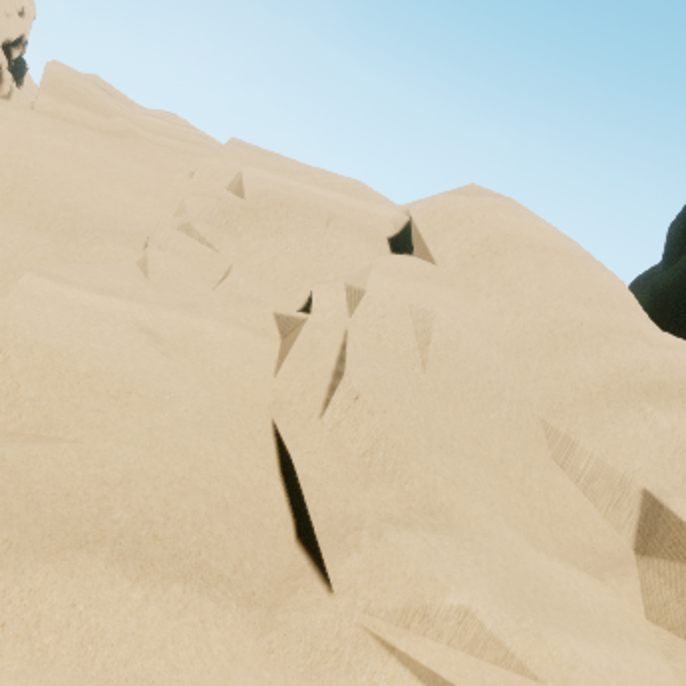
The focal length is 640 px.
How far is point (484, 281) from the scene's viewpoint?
409cm

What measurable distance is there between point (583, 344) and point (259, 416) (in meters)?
2.03

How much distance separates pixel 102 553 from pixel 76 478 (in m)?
0.29

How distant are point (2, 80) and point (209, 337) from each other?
5072cm

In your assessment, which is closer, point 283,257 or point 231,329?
point 231,329

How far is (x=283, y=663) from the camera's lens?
2.18 m

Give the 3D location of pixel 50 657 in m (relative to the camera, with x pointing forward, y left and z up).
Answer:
(1.81, 0.84, -0.89)

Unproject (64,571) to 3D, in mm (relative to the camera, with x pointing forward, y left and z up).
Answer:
(1898, 836, -682)

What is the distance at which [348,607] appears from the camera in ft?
7.36

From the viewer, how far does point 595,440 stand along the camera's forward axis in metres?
3.48

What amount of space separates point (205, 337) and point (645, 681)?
2.44 m

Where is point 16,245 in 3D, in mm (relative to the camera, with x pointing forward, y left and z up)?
(3799, 1986, 598)

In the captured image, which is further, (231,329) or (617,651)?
(231,329)

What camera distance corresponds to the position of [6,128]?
511 centimetres

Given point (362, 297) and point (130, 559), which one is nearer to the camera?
point (130, 559)

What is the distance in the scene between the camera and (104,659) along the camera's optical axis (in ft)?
6.08

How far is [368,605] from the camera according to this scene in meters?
2.24

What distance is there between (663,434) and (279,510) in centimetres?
225

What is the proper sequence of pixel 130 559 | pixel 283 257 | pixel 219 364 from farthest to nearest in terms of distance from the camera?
pixel 283 257, pixel 219 364, pixel 130 559

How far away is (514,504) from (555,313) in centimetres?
136

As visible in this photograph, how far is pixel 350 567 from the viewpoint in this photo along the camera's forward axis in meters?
2.33

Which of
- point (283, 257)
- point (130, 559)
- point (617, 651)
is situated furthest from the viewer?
point (283, 257)

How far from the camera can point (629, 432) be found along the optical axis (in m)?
3.51
